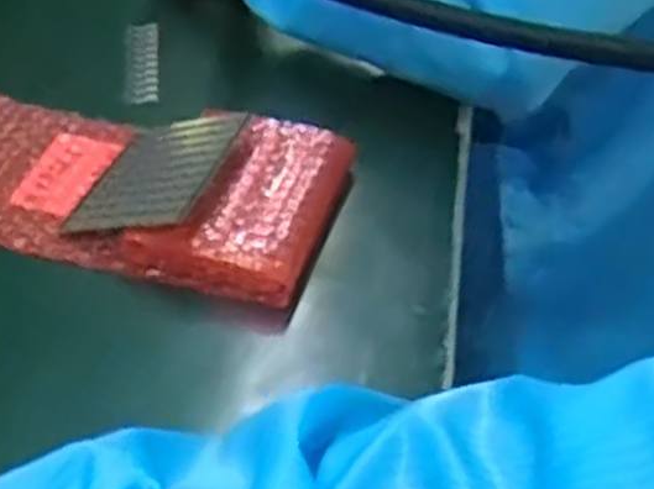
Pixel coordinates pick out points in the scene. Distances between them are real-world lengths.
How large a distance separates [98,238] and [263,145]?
0.362 feet

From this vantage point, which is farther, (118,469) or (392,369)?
(392,369)

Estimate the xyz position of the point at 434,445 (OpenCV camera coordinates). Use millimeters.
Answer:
(37, 69, 328)

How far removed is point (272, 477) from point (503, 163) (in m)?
0.509

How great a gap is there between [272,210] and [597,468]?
0.877 ft

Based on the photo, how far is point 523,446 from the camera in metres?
0.321

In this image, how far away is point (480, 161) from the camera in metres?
0.785

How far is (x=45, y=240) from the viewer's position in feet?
1.714

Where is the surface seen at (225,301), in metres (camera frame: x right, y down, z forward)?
(-0.054, 0.030, 0.502)

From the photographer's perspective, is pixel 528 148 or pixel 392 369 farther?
pixel 528 148

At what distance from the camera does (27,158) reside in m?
0.580

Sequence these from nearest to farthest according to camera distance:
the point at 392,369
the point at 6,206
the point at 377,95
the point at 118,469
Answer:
the point at 118,469 → the point at 392,369 → the point at 6,206 → the point at 377,95

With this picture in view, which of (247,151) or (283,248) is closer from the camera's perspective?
(283,248)

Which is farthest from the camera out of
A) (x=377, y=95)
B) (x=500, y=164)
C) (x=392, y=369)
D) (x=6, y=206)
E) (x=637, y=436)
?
(x=500, y=164)

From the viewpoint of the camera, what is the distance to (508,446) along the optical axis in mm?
327

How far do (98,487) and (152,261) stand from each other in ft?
0.625

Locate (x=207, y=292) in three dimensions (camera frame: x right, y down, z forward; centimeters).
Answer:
(-6.4, 2.5, 50.3)

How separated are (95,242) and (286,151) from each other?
4.78 inches

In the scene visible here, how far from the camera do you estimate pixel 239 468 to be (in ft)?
1.141

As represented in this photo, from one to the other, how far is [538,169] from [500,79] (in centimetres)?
25.1

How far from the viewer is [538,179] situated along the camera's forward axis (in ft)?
2.682

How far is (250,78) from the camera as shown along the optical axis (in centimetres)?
76.4

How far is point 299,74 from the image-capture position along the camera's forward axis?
0.734 meters
